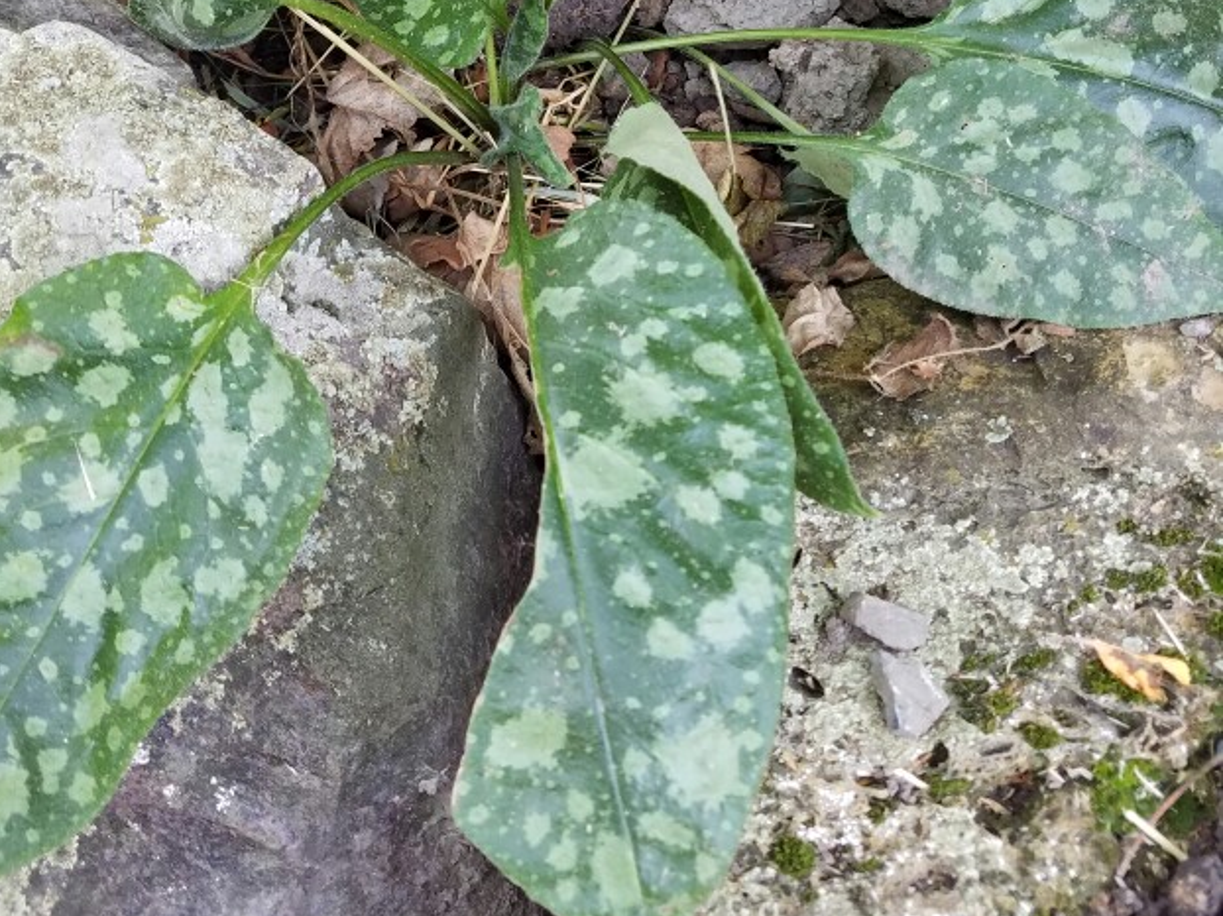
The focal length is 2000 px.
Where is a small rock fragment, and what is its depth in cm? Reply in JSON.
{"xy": [887, 622], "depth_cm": 49.5}
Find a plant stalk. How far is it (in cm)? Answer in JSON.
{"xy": [317, 211], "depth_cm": 52.3}
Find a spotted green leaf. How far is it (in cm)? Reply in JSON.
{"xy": [638, 584], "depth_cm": 45.7}
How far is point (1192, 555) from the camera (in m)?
0.49
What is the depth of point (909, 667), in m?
0.49
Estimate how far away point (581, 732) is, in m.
0.45
